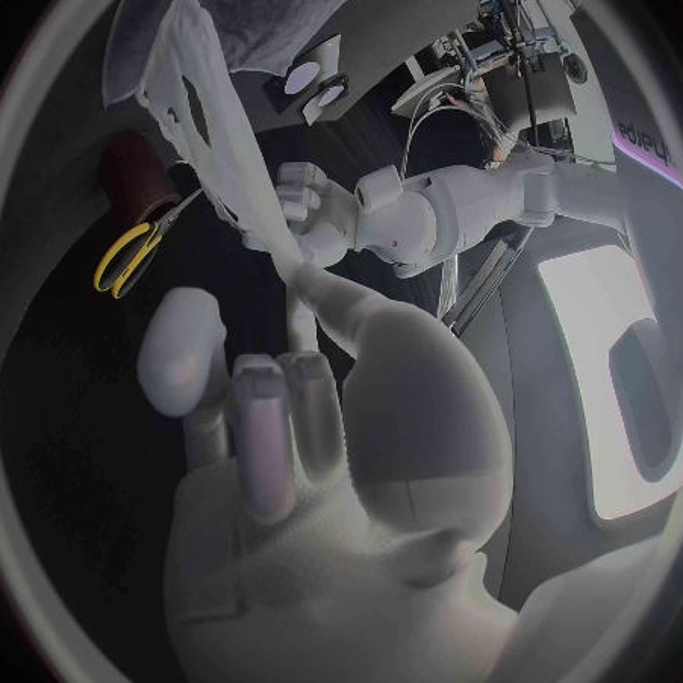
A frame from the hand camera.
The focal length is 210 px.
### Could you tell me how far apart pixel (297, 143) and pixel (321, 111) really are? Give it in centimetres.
56.5

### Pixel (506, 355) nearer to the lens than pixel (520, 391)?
No.

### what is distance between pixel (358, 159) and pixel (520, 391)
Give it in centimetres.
181.4

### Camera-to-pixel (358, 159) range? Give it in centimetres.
124.7

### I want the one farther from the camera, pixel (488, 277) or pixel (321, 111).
pixel (488, 277)

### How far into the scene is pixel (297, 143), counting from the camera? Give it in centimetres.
90.8

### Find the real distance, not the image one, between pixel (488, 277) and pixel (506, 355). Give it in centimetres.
110.6

